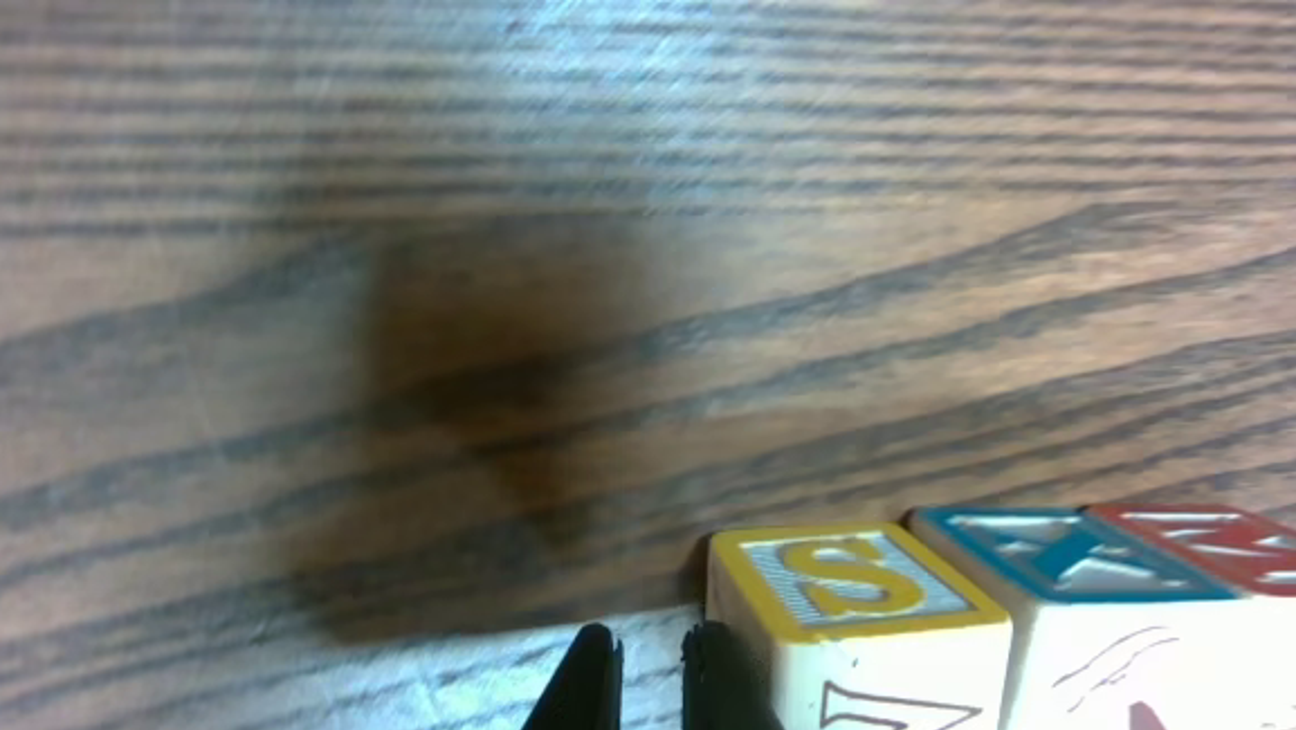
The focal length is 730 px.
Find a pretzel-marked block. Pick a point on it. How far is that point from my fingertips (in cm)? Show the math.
Where the fingertips would meet: pixel (634, 664), depth ≈ 9.5 cm
Pretzel-marked block: pixel (872, 630), depth ≈ 8.1 cm
Ahead = object depth − fingertip depth = 8.1 − 9.5 = -1.4 cm
Right of the fingertips ≈ 2.7 cm
Down from the fingertips ≈ -0.9 cm
Distance = √(ahead² + right² + down²) = √((-1.4)² + 2.7² + (-0.9)²) = 3.2 cm
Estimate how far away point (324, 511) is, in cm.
9.5
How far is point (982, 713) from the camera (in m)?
0.084
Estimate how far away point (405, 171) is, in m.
0.087
